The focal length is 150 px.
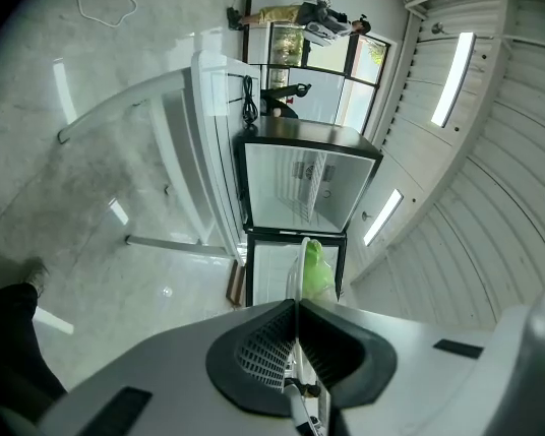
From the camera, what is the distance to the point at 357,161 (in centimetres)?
50.7

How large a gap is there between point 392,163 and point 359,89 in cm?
159.5

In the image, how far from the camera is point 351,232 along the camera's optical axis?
145.23 inches

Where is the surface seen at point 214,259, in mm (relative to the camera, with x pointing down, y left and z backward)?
(590, 847, -2122)

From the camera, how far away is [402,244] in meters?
1.962

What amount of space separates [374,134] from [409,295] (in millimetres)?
3143

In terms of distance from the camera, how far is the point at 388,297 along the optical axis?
2043 mm

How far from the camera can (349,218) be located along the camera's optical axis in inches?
24.07

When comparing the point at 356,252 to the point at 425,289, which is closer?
the point at 425,289

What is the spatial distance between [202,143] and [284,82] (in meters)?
2.897

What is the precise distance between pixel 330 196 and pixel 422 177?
2056mm

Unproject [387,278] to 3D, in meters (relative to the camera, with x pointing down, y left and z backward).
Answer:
(1.105, -2.057, -2.177)

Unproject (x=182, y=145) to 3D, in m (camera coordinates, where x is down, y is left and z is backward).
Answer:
(-0.258, 0.326, -0.495)

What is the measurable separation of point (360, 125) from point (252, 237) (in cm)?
349.6

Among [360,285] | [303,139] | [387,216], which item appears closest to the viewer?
[303,139]

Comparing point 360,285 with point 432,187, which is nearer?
point 432,187

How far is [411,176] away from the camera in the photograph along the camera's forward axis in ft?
5.956

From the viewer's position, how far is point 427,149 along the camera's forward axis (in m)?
1.441

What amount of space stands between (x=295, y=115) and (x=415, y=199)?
2153mm

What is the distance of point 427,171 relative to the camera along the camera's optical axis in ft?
4.833

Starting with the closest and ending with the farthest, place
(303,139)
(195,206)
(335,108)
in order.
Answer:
1. (303,139)
2. (195,206)
3. (335,108)

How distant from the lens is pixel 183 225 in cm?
141.2

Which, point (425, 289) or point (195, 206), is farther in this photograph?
point (425, 289)
